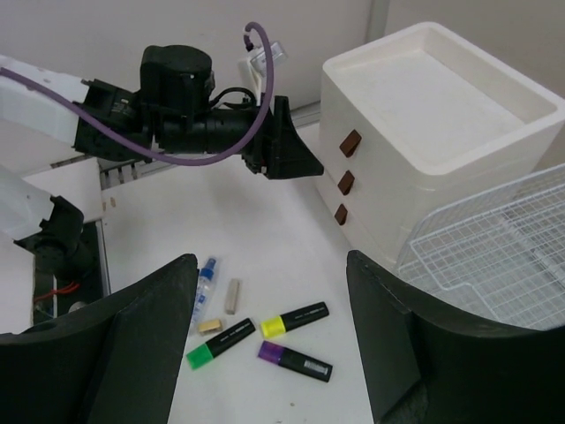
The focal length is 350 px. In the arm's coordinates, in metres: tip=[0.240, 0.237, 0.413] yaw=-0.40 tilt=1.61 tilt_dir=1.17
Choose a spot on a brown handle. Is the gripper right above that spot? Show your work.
Brown handle: pixel (350, 145)
Where the gripper would land: below the picture
Gap right in the picture ≈ 0.092 m
Gap up in the picture ≈ 0.297 m
Picture right, in the arm's axes = (cos(yaw), sin(yaw)) = (cos(-0.40), sin(-0.40)) = (0.921, -0.389)
Picture up, in the arm's axes = (-sin(yaw), cos(yaw)) = (0.389, 0.921)
Move = gap right * picture right + gap up * picture up = 0.092 * (0.921, -0.389) + 0.297 * (0.389, 0.921) = (0.200, 0.238) m
Target = tip + move = (0.240, 0.237) + (0.200, 0.238) = (0.440, 0.475) m
Length of the move = sqrt(0.200^2 + 0.238^2) = 0.311 m
Lined up (within 0.02 m)? 0.311 >= 0.02, so no
